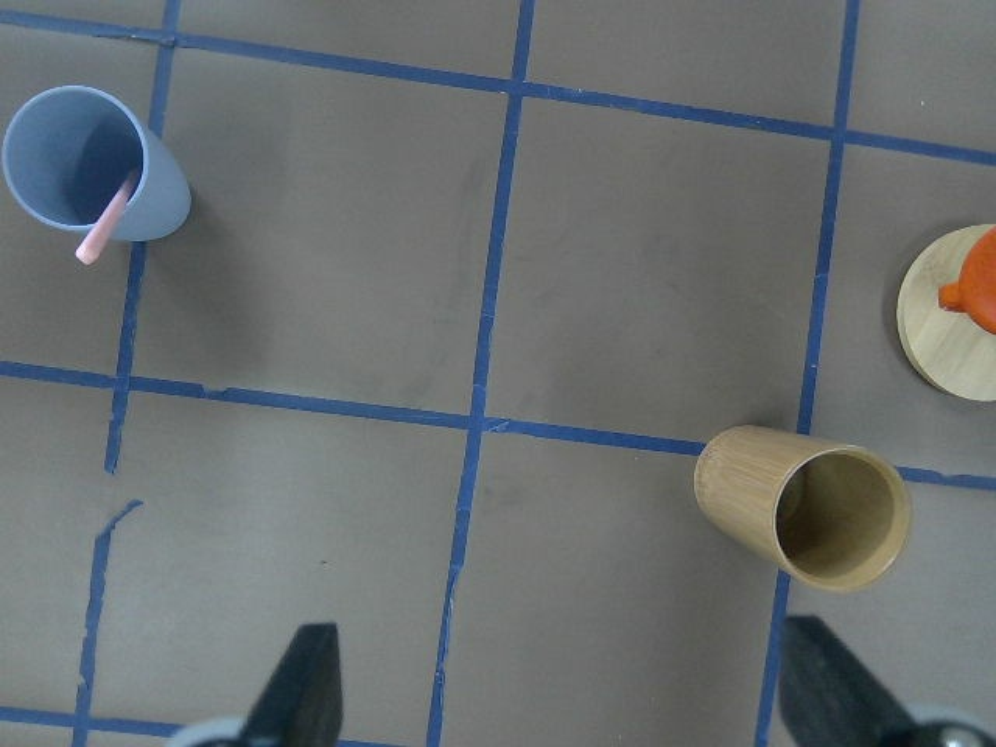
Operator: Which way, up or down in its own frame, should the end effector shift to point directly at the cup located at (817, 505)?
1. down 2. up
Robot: 1
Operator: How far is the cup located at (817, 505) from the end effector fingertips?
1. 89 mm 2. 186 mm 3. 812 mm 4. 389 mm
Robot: 4
